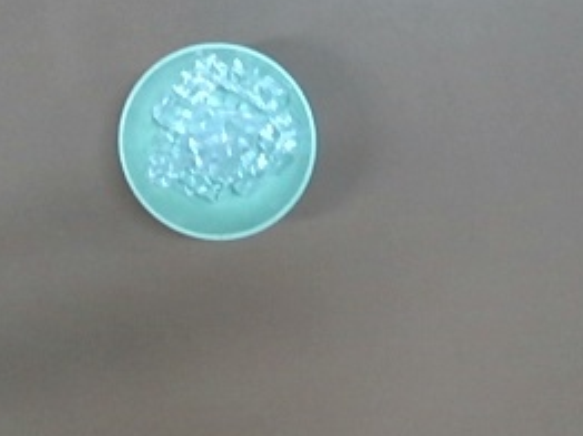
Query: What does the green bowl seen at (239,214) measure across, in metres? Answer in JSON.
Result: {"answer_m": 0.135}
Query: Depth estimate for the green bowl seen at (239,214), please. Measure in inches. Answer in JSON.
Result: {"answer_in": 23.9}
